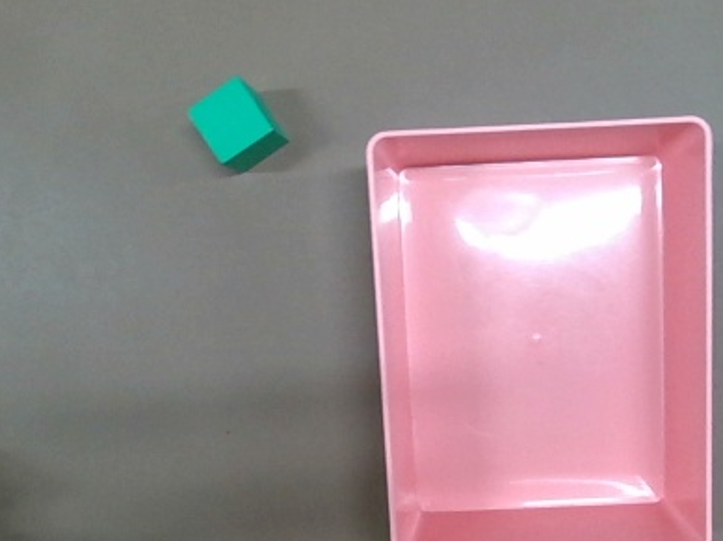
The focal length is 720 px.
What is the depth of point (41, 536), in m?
0.653
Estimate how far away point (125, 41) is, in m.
0.589
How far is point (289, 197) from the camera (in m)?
0.606
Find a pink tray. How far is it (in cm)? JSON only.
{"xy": [545, 251], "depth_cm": 60.7}
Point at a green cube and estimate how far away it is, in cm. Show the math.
Location: (235, 121)
Opposite edges: (208, 145), (267, 106)
Apparent size = sqrt((267 - 208)^2 + (145 - 106)^2) = 71 px
Real size ≈ 5.5 cm
Depth = focal length * real size / apparent size = 720 * 5.5 / 71 = 55.8 cm
